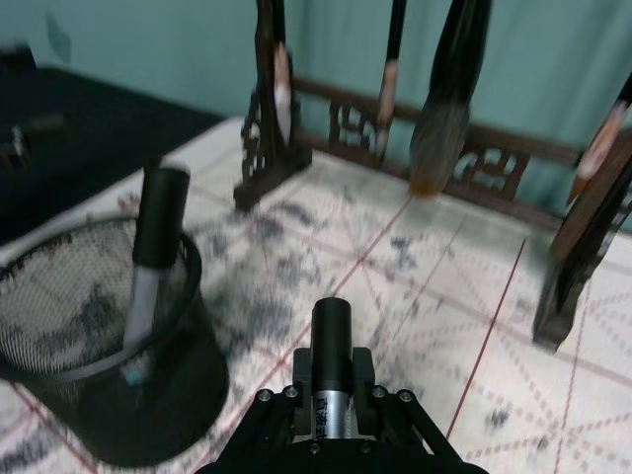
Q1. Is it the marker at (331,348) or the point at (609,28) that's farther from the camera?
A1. The point at (609,28).

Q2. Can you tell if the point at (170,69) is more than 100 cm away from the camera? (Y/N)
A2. N.

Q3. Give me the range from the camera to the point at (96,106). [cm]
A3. 52.1 cm.

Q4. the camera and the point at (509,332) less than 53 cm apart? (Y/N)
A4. Y.

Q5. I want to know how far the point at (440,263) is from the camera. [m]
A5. 0.293 m.

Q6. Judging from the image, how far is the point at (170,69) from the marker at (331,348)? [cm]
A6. 48.0 cm.

